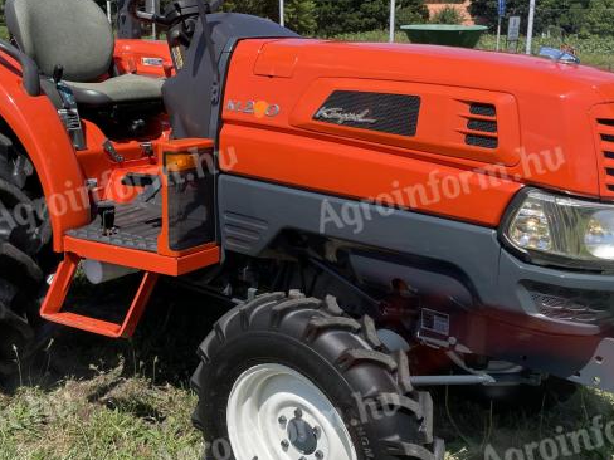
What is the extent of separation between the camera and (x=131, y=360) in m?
3.68

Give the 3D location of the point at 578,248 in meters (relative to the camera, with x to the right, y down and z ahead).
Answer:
(0.72, 0.05, 2.15)

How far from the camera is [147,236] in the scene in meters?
2.87

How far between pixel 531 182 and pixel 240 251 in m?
1.04

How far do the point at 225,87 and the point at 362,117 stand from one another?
595 mm

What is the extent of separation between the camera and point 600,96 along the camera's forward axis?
85.5 inches

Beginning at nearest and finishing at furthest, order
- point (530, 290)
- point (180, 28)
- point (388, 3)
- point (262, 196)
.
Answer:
point (530, 290), point (262, 196), point (180, 28), point (388, 3)

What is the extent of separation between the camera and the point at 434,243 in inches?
90.2

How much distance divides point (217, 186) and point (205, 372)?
2.12 ft

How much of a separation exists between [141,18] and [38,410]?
1677 mm

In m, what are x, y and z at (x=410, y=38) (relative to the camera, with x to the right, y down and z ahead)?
(0.51, -0.95, 3.88)

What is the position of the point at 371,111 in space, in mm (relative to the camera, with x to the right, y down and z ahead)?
(196, -361, 2394)

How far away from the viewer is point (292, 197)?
2557 millimetres

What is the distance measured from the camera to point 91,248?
9.57 feet

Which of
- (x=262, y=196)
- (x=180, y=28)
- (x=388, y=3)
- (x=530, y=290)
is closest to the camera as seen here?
(x=530, y=290)

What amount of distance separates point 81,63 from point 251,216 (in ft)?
4.87

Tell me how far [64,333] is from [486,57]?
2.54 metres

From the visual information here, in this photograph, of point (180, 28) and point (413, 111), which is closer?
point (413, 111)

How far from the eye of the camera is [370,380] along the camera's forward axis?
2.22 m

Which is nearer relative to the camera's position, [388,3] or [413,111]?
[413,111]

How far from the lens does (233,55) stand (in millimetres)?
2771

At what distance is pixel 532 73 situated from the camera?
2.21m

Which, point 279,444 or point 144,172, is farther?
point 144,172
